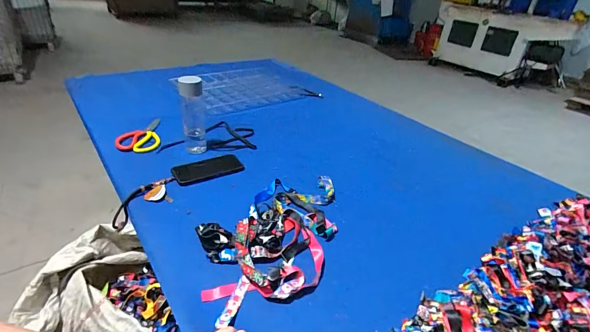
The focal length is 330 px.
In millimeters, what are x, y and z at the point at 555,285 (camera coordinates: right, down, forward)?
(434, 199, 547)

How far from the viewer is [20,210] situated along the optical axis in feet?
5.83

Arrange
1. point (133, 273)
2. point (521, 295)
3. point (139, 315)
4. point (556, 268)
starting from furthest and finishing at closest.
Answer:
1. point (133, 273)
2. point (139, 315)
3. point (556, 268)
4. point (521, 295)

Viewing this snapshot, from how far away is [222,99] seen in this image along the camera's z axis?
1.23m

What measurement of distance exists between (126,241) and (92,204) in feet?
3.21

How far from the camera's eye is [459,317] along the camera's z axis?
1.570 ft

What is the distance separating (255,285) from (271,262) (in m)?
0.06

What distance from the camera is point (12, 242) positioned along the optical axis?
5.425 ft

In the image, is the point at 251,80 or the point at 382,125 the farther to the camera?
the point at 251,80

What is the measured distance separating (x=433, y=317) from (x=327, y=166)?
0.87 metres

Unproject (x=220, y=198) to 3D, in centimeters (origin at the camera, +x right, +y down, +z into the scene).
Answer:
(-16.5, 7.2, 73.0)

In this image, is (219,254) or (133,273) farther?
(133,273)

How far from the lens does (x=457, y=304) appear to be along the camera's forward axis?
494 millimetres

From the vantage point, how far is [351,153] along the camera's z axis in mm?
1263

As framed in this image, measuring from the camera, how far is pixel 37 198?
1.84 m

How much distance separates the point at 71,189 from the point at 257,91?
137.1 cm

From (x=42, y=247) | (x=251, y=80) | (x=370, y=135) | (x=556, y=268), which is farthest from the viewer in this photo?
(x=42, y=247)

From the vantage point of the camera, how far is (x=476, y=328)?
483 millimetres

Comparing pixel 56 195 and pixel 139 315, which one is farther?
pixel 56 195

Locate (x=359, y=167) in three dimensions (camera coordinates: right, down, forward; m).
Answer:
(0.242, 0.004, 1.239)

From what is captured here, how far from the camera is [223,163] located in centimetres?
87.0

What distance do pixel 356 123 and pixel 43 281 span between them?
1.08m

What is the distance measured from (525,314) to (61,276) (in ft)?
3.54
